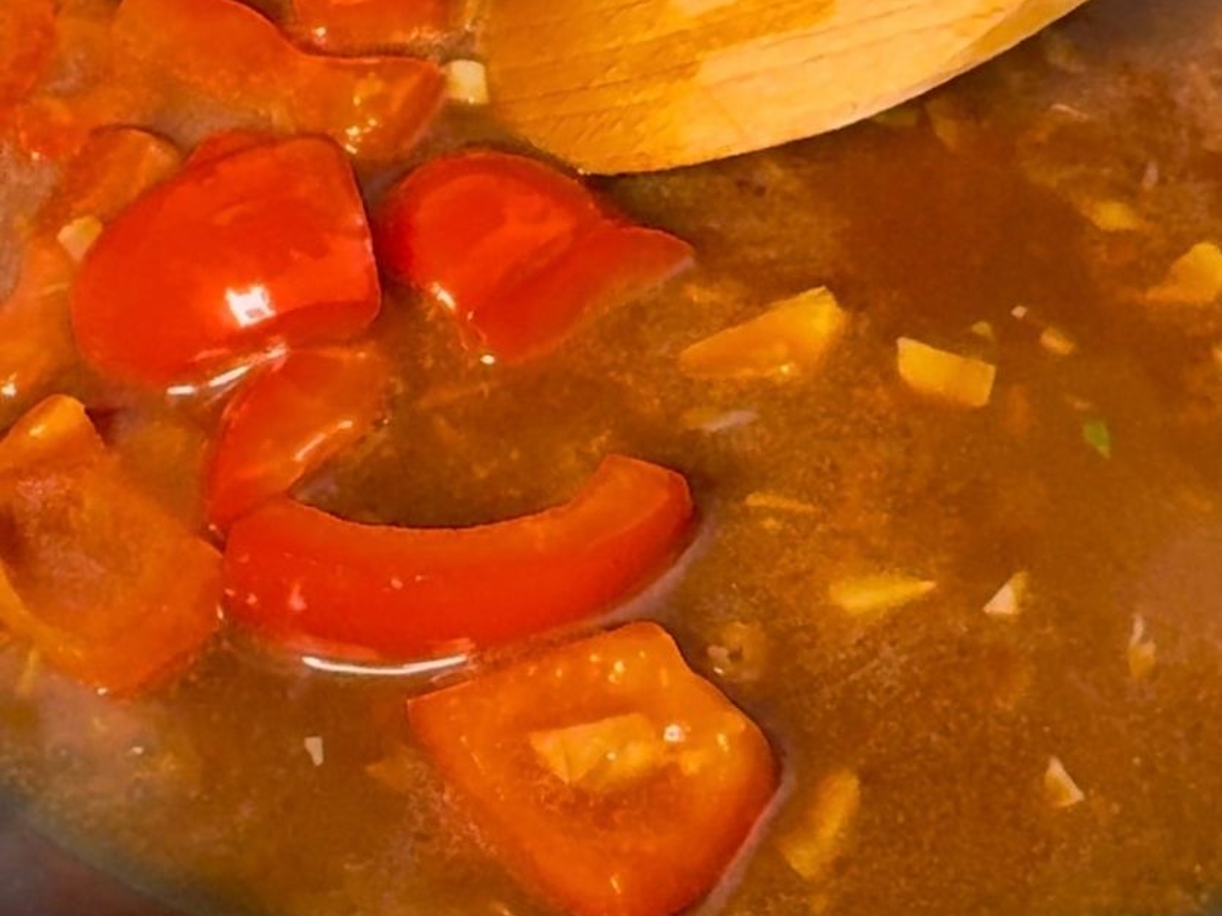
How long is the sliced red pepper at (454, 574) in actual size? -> about 6.0 centimetres
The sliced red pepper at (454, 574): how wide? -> about 1.6 centimetres
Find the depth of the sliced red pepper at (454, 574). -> about 41.6 centimetres
